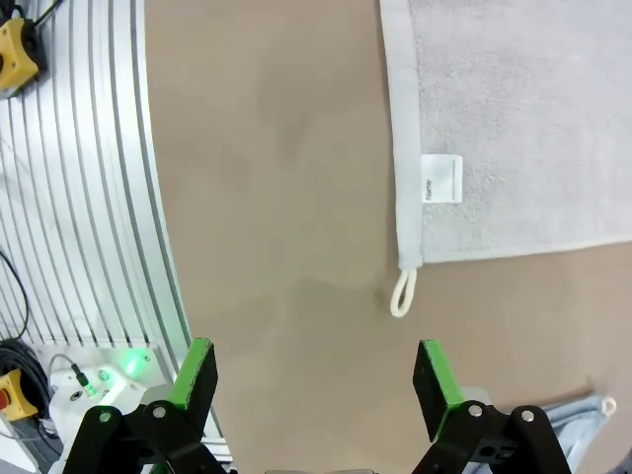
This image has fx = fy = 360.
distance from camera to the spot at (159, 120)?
The depth is 203mm.
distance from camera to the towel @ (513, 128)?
The depth is 203mm.
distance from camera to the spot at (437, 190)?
The depth is 216mm.
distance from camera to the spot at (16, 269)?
The depth is 389mm.
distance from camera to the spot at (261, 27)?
The depth is 185mm.
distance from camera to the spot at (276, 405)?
The depth is 272mm.
